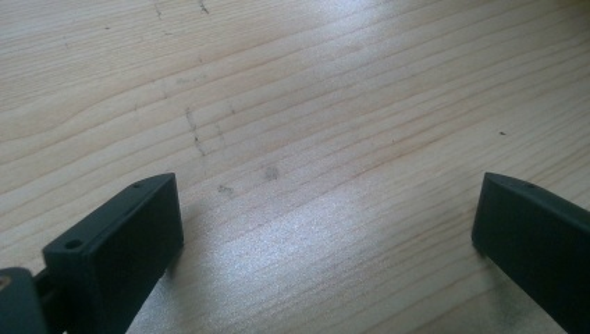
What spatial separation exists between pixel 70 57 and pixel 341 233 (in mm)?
140

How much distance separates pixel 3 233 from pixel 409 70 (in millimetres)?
162

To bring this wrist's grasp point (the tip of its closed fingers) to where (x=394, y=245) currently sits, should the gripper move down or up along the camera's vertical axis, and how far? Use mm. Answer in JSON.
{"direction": "down", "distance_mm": 18}

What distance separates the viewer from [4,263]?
0.095 m

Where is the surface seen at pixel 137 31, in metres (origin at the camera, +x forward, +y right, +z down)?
(0.141, -0.075, -0.064)

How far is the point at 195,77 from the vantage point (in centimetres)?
12.8

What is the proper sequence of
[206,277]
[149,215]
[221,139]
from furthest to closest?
[221,139] → [206,277] → [149,215]

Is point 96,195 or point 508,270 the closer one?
point 508,270

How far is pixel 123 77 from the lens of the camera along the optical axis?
0.128m

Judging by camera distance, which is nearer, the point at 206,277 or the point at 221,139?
the point at 206,277

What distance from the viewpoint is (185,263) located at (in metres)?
0.095

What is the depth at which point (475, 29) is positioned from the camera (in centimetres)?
14.1

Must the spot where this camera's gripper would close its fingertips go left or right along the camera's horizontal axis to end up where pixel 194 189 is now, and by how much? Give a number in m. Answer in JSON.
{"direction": "left", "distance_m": 0.045}

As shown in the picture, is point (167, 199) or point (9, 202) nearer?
point (167, 199)

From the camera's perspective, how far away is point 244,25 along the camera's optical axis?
0.467ft

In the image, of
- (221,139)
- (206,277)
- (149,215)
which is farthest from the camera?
(221,139)

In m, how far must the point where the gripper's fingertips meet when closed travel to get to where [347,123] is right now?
0.027

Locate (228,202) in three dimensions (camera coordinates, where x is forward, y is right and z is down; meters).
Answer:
(0.104, -0.023, 0.012)

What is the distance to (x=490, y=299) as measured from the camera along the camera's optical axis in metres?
0.091

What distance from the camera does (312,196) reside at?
10.5 centimetres

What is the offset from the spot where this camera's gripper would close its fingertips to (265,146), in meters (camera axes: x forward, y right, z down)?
(0.000, -0.021, -0.015)

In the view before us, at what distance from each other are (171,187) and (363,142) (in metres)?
0.069

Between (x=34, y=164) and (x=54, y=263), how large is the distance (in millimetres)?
81

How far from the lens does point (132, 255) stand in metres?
0.065

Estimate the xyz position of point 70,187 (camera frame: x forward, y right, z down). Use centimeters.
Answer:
(10.7, -8.0, 0.7)

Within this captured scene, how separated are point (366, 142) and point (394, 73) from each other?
38 mm

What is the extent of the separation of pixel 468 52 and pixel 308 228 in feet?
0.356
